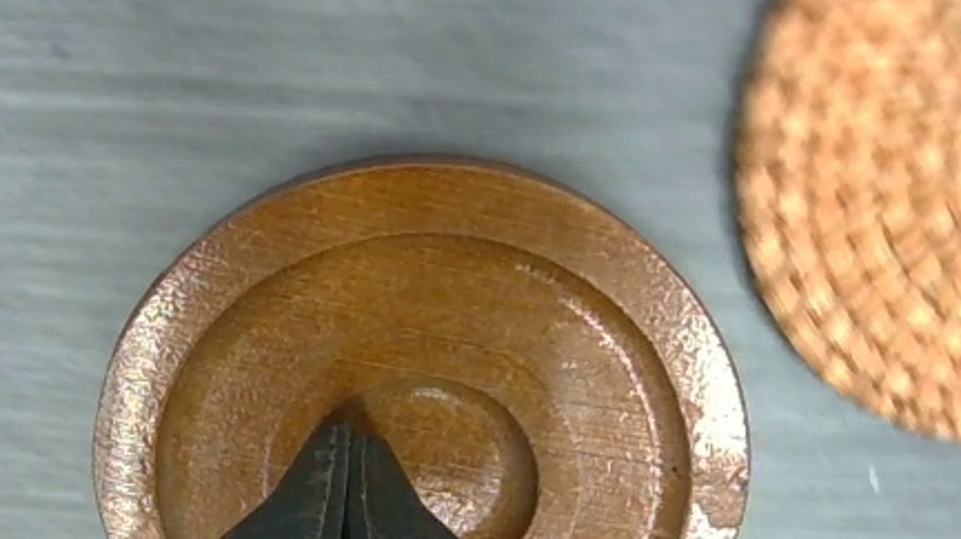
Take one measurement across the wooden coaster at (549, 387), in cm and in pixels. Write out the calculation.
True size: about 9.9 cm
Opposite edges: (109, 373), (733, 370)
Size in the image = sqrt((733 - 109)^2 + (373 - 370)^2) = 624 px
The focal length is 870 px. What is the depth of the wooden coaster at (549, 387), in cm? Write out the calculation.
Distance = focal length * true size / size in the image = 870 * 9.9 / 624 = 13.8 cm
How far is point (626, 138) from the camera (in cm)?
13.6
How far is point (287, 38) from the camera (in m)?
0.13
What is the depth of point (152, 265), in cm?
14.6
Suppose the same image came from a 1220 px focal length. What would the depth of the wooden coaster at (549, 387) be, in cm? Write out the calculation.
Distance = focal length * true size / size in the image = 1220 * 9.9 / 624 = 19.4 cm
